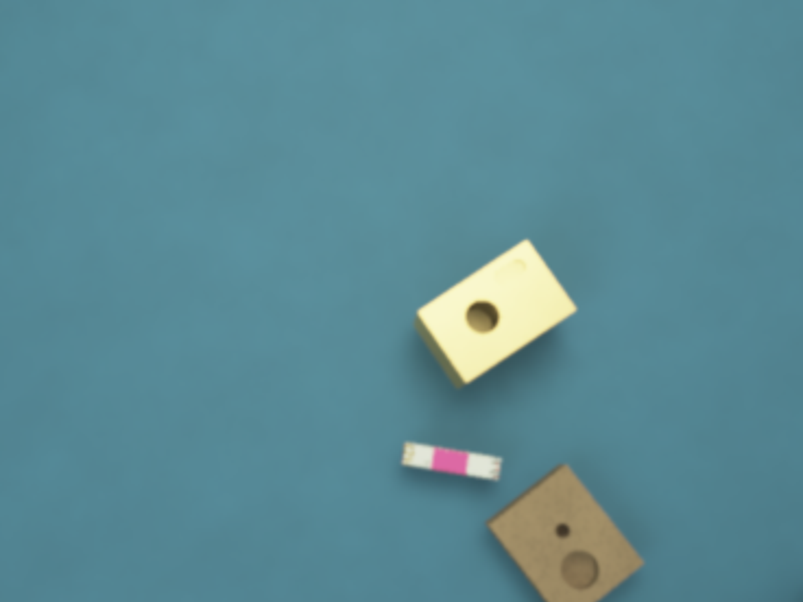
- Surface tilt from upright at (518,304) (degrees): 90°
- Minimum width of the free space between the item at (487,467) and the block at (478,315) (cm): 4cm
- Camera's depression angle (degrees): 80°
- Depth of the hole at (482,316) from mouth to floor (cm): 4cm
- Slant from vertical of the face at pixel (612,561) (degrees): 90°
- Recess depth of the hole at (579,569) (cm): 1cm
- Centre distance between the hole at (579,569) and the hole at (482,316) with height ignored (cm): 18cm
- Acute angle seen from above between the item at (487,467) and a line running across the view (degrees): 9°
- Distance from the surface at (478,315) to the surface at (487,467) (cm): 11cm
